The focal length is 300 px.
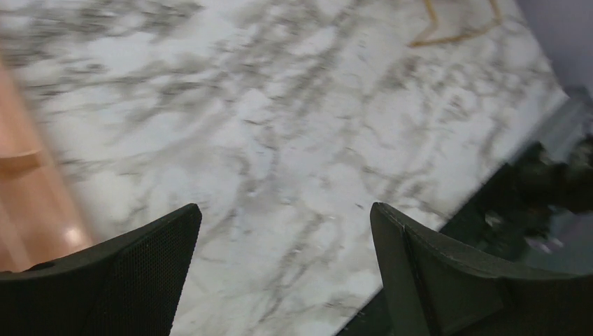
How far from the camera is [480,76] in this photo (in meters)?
0.490

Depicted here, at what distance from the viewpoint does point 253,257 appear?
30.6 cm

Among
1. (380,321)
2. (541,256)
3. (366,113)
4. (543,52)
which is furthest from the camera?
(543,52)

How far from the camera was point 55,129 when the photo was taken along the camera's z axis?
0.845 feet

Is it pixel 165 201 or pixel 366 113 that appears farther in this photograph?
pixel 366 113

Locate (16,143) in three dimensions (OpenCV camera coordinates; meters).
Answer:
(-0.210, -0.021, 0.222)

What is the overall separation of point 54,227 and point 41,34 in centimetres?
17.0

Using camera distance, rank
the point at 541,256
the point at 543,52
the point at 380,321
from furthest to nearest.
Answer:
the point at 543,52
the point at 541,256
the point at 380,321

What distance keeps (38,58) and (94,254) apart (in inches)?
10.78

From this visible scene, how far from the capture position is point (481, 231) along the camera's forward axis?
436 mm

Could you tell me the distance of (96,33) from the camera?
11.07 inches

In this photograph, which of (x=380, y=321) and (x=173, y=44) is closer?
(x=173, y=44)

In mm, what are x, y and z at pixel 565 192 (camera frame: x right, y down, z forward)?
(351, 27, 395)

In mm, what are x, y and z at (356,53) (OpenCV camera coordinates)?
(75, -155, 397)

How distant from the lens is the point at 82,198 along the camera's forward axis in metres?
0.257

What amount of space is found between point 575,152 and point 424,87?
0.696ft

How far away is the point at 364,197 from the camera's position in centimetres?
36.8

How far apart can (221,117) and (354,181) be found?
6.69 inches

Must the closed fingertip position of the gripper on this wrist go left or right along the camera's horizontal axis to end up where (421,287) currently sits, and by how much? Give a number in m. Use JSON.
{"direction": "right", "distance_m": 0.044}

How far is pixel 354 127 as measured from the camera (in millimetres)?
378

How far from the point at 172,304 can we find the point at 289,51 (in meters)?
0.313

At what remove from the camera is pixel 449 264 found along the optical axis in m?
0.075

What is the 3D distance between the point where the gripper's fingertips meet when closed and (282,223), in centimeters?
17.9

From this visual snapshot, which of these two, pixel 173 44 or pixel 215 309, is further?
pixel 173 44

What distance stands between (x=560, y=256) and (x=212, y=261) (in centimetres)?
55.3

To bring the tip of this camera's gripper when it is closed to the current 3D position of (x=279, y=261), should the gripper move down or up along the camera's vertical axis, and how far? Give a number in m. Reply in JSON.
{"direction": "down", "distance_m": 0.075}

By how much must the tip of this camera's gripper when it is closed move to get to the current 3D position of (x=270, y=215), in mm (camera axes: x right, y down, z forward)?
(-23, 28, 171)
